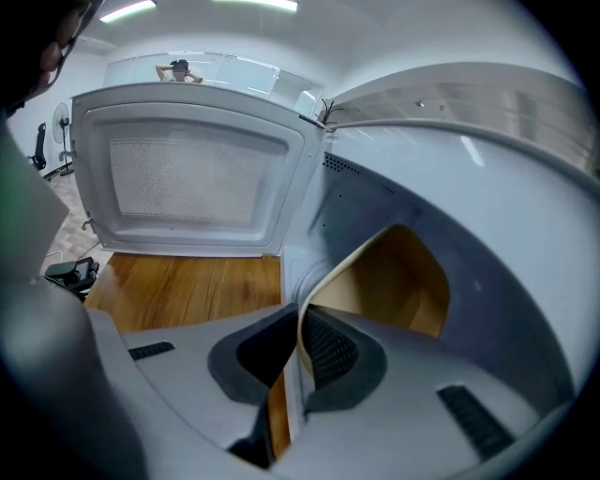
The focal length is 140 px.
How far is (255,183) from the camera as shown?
0.193m

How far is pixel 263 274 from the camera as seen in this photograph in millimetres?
267

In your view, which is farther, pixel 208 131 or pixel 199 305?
pixel 199 305

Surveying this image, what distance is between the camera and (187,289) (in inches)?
7.22

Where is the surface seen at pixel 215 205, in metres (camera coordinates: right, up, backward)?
(-0.131, 0.049, -0.193)

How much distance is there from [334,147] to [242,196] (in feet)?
0.476

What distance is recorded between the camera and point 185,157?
13.6cm

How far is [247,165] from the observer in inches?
6.79

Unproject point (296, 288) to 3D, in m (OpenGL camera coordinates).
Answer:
(-0.008, -0.081, -0.218)

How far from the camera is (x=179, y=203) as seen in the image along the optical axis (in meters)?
0.168

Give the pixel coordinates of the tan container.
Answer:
(384,277)

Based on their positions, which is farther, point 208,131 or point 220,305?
point 220,305

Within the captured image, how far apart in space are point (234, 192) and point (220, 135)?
0.081m

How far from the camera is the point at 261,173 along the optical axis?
0.187 metres

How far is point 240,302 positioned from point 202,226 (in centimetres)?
14.0

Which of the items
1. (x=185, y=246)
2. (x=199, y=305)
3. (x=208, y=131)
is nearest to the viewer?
(x=208, y=131)

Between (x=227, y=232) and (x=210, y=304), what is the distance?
121 millimetres

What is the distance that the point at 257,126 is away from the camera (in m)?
0.141
